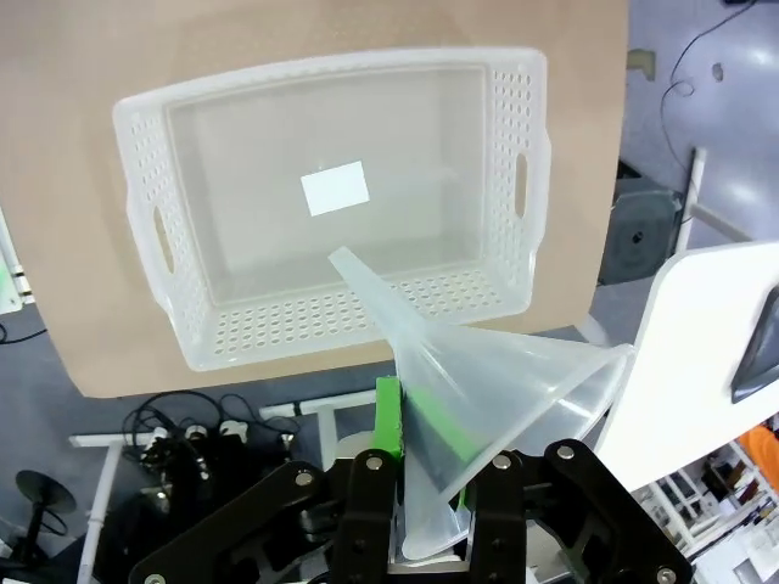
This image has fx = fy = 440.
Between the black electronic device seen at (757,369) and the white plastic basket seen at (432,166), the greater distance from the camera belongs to the black electronic device.
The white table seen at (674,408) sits 0.658 m from the camera.
